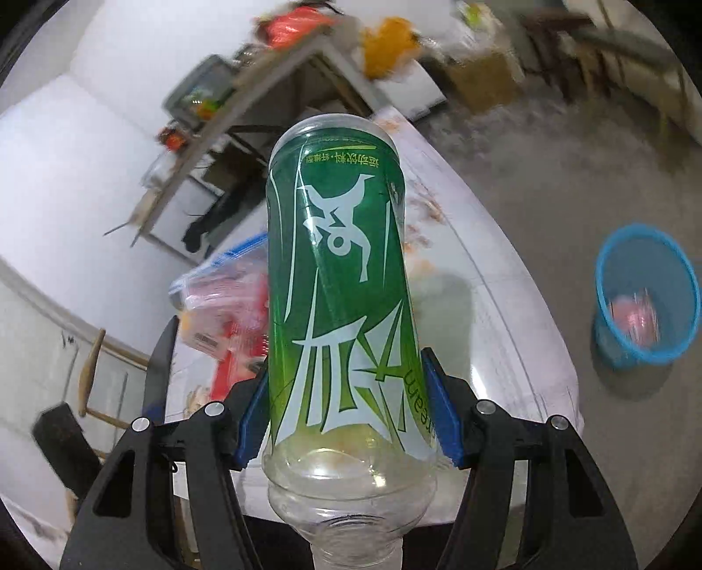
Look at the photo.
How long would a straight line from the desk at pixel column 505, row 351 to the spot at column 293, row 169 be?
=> They're about 16.4 cm apart.
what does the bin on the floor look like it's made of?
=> it looks like it's made of plastic.
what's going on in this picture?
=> a black gripper is holding an upside-down drink bottle with a green label over a white table in a cluttered room, with a blue bin on the floor nearby.
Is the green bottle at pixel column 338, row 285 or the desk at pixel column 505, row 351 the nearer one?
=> The nearer one is the green bottle.
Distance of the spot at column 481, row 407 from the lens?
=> About 7.1 cm from the camera.
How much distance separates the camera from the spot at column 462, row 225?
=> 23.3 cm, roughly.
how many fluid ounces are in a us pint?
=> 16 fluid ounces
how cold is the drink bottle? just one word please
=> unknown
